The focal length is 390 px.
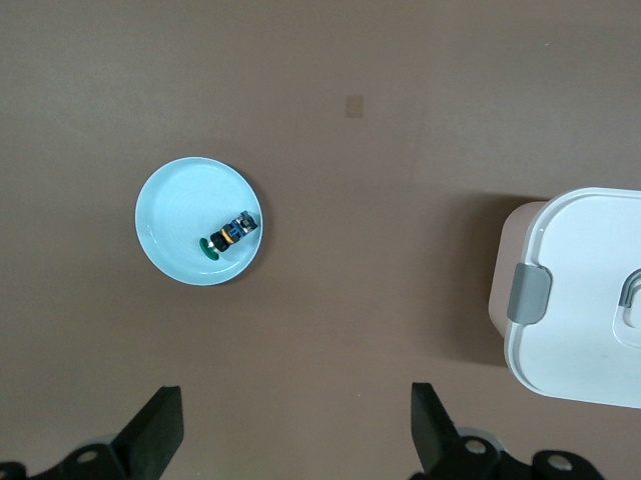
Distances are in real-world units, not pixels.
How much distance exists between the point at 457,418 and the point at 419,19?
586 millimetres

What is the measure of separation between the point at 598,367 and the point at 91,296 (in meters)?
0.687

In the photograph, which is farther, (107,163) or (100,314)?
(100,314)

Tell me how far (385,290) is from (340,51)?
341 millimetres

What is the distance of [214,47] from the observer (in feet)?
1.733

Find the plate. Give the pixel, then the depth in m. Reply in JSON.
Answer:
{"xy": [176, 210], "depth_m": 0.567}

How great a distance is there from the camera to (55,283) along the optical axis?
1.965ft

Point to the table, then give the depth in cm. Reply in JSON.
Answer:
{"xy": [296, 400], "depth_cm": 61.3}

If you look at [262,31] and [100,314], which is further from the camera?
[100,314]

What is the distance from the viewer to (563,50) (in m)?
0.509

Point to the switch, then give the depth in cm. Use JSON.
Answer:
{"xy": [227, 236], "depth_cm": 53.3}

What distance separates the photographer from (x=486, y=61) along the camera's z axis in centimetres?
51.6

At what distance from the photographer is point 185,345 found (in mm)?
606

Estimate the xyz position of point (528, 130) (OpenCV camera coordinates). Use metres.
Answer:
(0.280, -0.156, 0.528)

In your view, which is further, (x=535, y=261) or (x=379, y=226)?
(x=379, y=226)

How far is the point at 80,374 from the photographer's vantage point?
62.4 centimetres

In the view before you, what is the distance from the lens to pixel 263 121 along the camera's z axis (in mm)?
542

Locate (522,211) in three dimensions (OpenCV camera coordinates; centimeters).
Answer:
(25.3, -4.2, 49.2)

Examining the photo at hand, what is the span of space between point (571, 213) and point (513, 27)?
11.04 inches

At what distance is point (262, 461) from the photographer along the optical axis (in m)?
0.636
